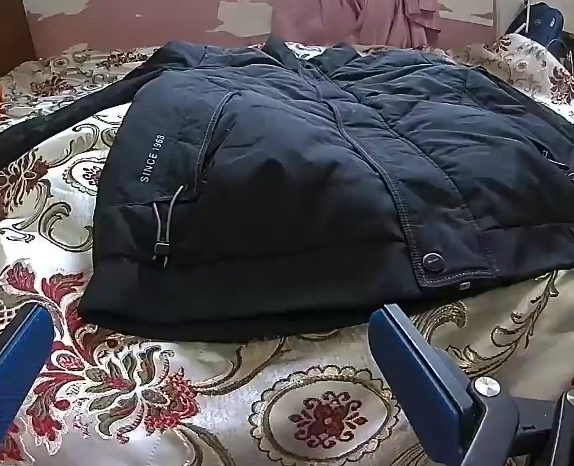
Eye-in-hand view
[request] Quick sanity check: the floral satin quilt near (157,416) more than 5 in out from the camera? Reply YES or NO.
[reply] YES
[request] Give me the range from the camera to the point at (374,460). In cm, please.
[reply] 17.1 cm
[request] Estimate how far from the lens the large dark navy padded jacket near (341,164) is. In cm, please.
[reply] 26.2 cm
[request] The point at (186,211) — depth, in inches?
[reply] 10.0 in
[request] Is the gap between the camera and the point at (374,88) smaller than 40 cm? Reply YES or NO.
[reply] NO
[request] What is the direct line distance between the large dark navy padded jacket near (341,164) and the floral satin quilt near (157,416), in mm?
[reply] 200 mm
